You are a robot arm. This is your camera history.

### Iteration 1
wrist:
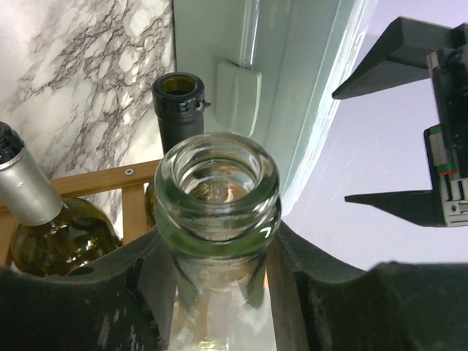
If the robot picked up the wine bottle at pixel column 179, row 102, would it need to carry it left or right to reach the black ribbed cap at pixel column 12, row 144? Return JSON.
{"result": "left"}
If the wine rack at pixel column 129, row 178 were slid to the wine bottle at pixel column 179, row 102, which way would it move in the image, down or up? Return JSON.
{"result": "up"}
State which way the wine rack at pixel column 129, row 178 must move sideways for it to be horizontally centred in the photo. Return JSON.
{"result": "right"}

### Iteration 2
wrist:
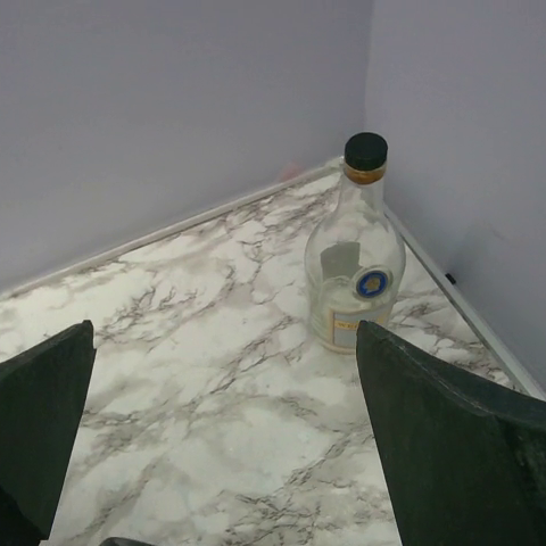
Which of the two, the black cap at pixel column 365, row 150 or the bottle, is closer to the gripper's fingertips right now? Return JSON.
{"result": "black cap"}

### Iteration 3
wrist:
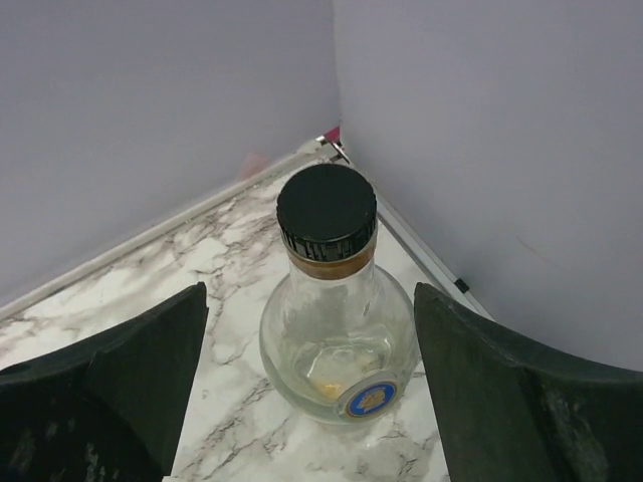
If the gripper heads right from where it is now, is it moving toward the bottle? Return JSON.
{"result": true}
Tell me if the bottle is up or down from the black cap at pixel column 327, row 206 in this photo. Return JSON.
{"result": "down"}
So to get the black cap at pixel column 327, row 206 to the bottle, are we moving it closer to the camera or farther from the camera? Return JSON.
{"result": "farther"}
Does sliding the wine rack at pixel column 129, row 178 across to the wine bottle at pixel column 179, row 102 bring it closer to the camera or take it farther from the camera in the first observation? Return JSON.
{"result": "closer"}
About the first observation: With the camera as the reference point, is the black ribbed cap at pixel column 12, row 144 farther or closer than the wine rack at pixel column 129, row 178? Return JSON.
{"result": "closer"}
